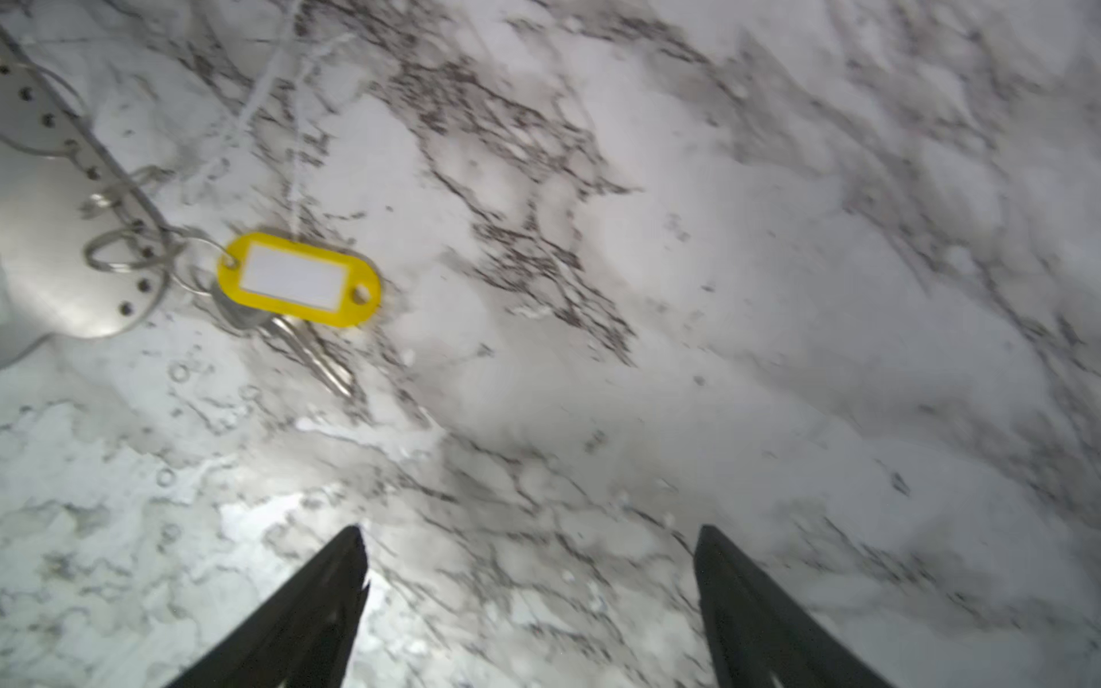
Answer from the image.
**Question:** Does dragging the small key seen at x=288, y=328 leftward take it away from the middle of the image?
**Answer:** yes

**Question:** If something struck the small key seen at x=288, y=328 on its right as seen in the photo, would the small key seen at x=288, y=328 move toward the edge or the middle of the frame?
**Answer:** the edge

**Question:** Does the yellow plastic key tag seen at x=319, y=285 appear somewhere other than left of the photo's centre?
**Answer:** no

